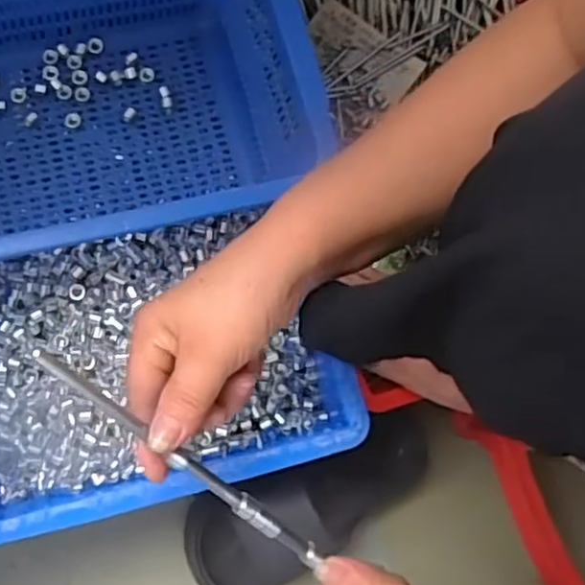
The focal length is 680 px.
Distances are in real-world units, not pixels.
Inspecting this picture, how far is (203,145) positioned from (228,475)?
0.261m

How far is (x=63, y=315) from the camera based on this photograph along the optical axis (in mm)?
494

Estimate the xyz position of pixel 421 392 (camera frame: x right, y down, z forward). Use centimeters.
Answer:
(9.6, 8.0, 58.1)

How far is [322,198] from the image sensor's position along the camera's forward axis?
35.9 centimetres

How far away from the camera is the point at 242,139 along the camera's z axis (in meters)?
0.544

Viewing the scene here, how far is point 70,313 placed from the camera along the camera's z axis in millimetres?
495

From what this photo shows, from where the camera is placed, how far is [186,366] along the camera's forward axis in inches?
13.32

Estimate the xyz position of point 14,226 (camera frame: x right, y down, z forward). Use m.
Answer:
(-0.217, -0.052, 0.493)

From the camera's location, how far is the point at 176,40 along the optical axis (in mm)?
565

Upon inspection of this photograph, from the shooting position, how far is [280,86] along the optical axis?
502mm

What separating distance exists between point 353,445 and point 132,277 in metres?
0.202

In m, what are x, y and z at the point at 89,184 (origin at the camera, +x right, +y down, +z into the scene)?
(-0.164, -0.087, 0.519)

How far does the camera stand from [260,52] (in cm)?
51.2

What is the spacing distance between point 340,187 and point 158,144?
0.778 ft

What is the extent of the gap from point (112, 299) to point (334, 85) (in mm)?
295

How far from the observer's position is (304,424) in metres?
0.544
